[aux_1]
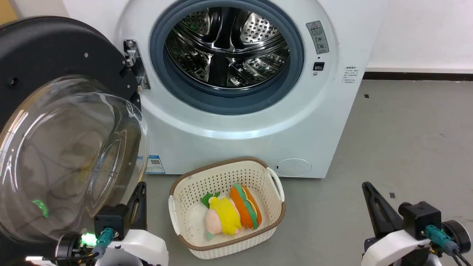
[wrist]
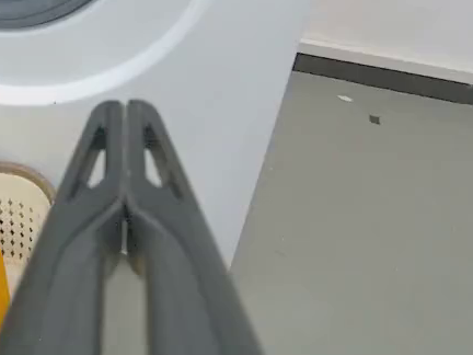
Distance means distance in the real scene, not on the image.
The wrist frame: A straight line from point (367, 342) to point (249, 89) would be 37.9 cm long.
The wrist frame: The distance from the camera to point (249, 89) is 47.8 cm.
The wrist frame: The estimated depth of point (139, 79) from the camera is 48.1 cm.
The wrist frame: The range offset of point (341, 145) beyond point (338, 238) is 13.8 cm.
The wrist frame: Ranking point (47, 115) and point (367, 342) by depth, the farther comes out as point (367, 342).
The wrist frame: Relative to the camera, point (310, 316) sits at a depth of 71.7 cm.
